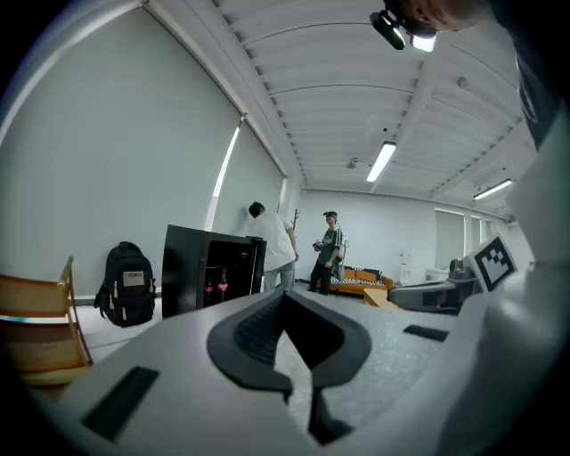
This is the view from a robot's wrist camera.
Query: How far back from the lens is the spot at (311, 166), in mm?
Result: About 3081 mm
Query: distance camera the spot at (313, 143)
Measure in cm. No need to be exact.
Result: About 226 cm
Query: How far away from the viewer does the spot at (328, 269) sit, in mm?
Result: About 2169 mm
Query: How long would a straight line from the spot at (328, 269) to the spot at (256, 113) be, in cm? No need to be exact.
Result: About 259 cm
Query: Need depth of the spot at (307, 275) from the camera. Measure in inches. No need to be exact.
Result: About 139 in
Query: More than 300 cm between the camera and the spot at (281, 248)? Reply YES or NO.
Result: NO
